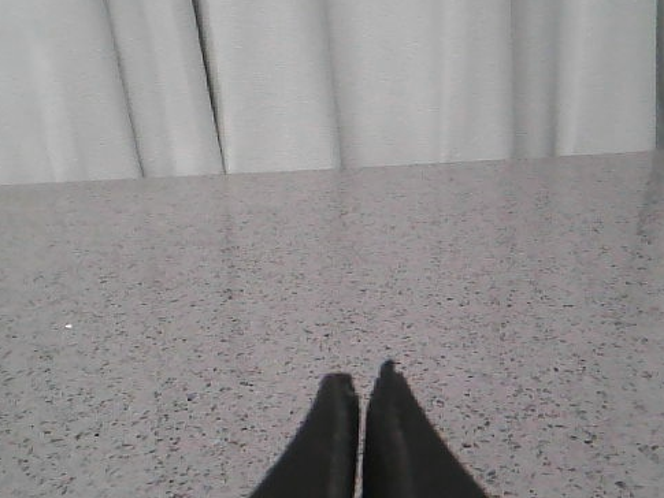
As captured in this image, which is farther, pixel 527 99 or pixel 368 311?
pixel 527 99

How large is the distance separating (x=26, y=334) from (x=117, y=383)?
7.8cm

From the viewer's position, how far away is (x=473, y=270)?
395mm

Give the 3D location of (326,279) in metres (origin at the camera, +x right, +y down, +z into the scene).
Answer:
(-0.003, 0.018, 0.395)

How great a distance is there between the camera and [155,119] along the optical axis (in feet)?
1.95

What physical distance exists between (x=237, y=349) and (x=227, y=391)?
1.37 inches

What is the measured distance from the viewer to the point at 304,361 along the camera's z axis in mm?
313

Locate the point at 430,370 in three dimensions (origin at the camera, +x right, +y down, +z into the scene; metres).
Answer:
(0.044, 0.054, 0.301)

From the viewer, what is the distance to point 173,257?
43.7 cm

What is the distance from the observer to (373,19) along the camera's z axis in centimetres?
58.5

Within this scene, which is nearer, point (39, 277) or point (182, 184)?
point (39, 277)

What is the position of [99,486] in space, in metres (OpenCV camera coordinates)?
(-0.082, 0.083, 0.247)

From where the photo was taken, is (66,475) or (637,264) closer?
(66,475)

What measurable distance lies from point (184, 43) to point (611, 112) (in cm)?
37.6

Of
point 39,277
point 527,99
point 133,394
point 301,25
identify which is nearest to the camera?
point 133,394

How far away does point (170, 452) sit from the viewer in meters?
0.26

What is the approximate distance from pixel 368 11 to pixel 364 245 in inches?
9.86

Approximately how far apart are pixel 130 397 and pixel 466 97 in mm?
398

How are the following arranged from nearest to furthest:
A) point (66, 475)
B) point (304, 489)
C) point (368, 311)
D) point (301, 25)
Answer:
point (304, 489), point (66, 475), point (368, 311), point (301, 25)

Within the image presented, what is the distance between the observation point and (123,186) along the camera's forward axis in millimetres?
585

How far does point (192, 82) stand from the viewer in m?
0.57

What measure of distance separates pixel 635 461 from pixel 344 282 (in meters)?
0.19

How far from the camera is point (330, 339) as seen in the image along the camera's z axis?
1.083ft
